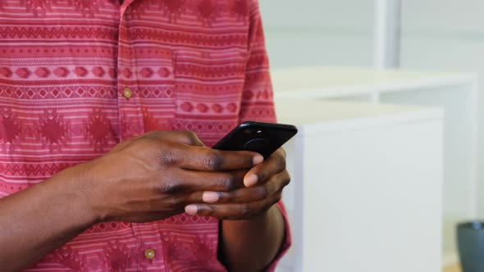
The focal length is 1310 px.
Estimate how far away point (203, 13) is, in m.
1.506
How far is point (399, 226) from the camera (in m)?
1.768
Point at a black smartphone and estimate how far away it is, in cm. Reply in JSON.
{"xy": [257, 138], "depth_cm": 128.2}
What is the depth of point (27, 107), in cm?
136.2
